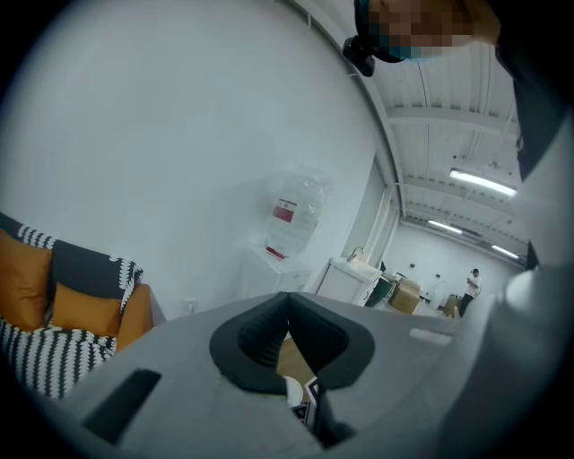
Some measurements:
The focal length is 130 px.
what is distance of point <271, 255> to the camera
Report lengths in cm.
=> The camera is 72.5 cm from point <271, 255>.
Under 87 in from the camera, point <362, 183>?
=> yep
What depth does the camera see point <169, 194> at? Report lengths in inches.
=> The depth is 18.8 in.
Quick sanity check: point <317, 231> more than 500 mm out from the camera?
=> yep
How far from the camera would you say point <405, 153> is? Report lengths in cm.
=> I'd estimate 188.9 cm.
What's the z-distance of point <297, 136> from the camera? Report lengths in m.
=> That's 0.774 m.
